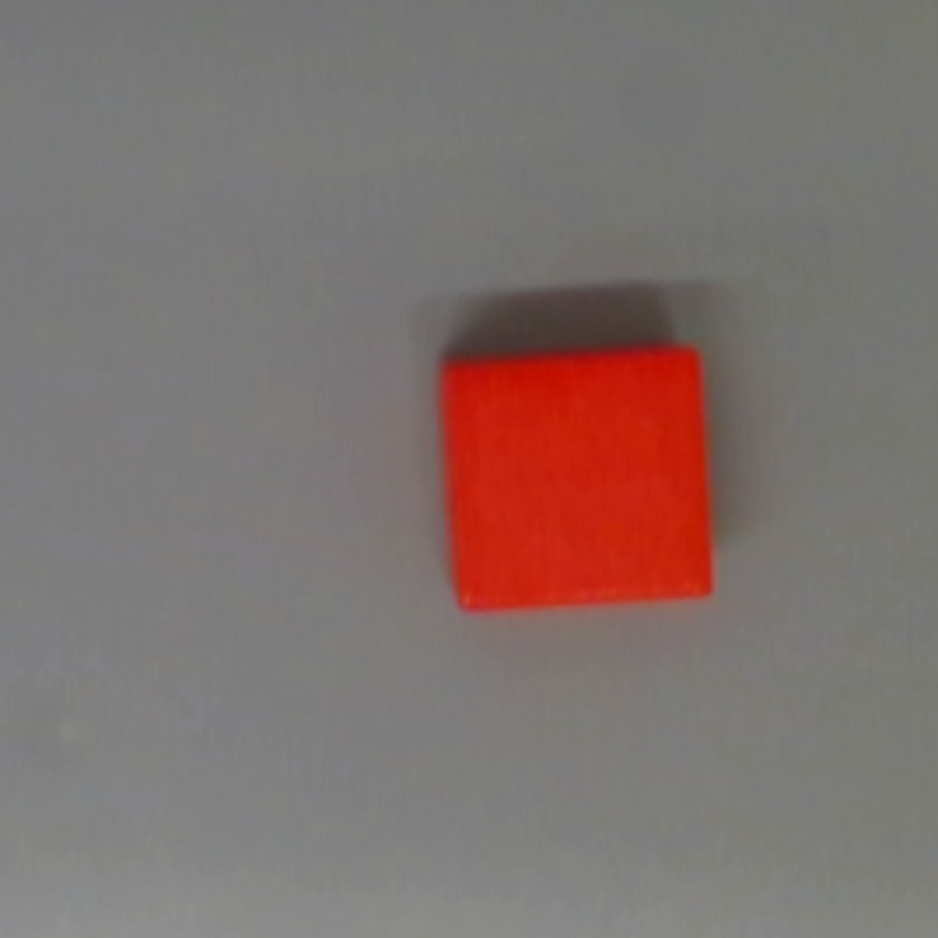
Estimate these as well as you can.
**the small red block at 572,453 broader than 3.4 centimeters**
yes

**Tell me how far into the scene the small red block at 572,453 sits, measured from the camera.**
about 0.375 meters

